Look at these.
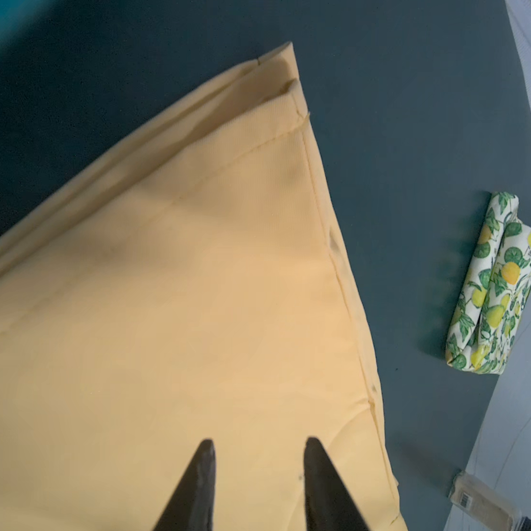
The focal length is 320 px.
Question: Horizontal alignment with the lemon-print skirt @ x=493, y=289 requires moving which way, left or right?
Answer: right

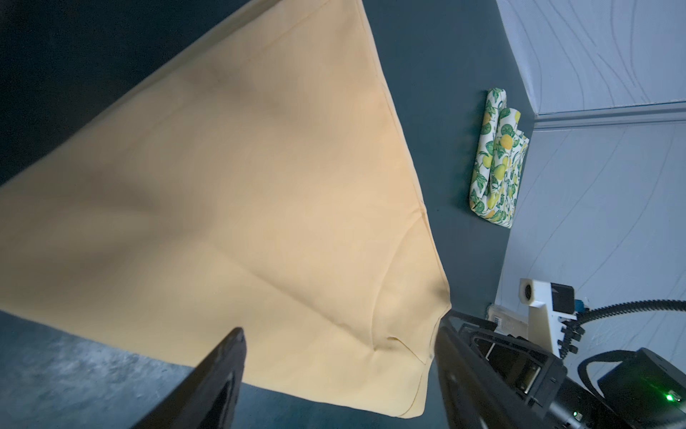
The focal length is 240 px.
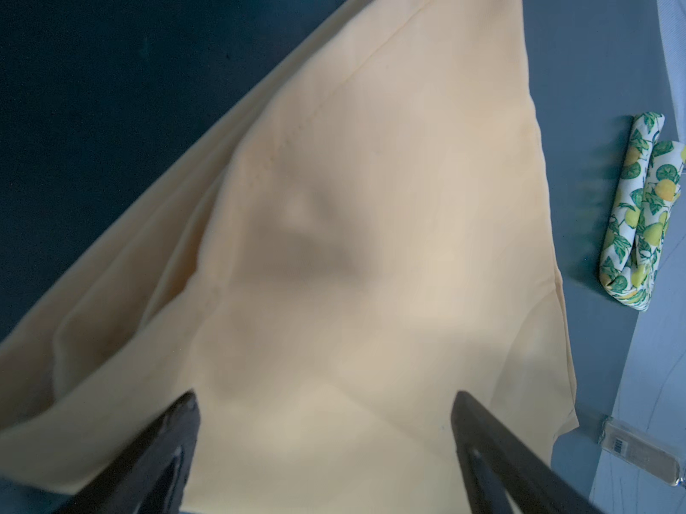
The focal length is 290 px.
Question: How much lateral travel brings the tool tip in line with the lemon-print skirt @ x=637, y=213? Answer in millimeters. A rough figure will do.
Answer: right: 341 millimetres

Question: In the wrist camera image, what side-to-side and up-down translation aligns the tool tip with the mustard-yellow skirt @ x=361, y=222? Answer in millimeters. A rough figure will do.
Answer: right: 18 millimetres, up: 42 millimetres

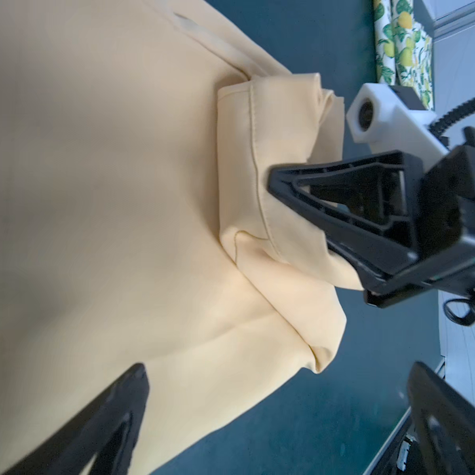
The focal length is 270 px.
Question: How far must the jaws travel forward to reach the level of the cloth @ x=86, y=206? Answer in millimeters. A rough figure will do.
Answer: 53 millimetres

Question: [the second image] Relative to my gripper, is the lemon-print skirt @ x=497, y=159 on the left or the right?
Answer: right

